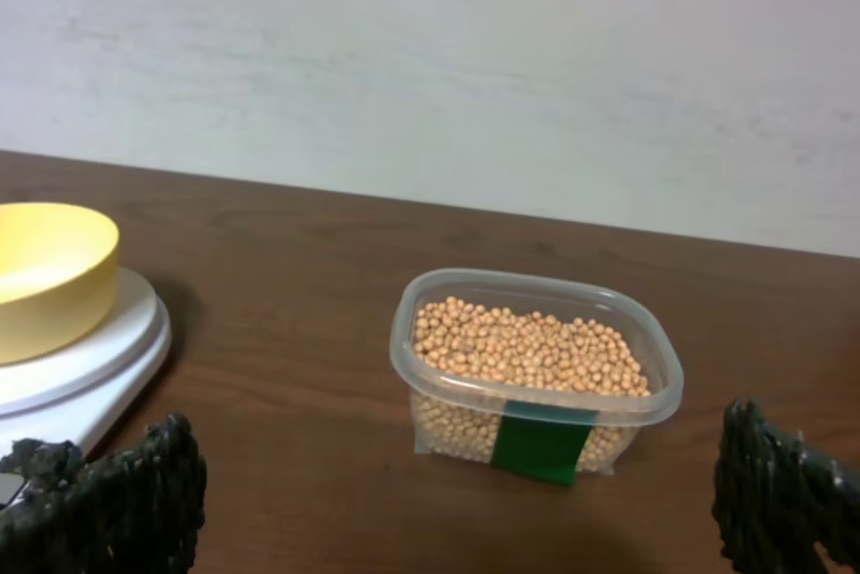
**How far do the arm's fingertips sit from the white scale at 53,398?
a) 7.7 centimeters b) 50.3 centimeters c) 26.9 centimeters d) 14.4 centimeters**
c

**How far should you strafe to line up with the pale yellow bowl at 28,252?
a) left 26.5 centimeters b) right 26.5 centimeters**
a

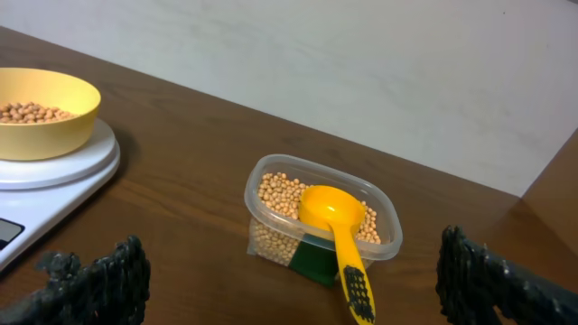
**How far do the arm's fingertips sit from the bright yellow scoop at 336,210?
a) 9.1 centimeters b) 13.9 centimeters c) 21.4 centimeters d) 5.9 centimeters**
c

**How far should you strafe to line up with the bowl at 39,141?
a) right 21.1 centimeters b) left 21.1 centimeters**
b

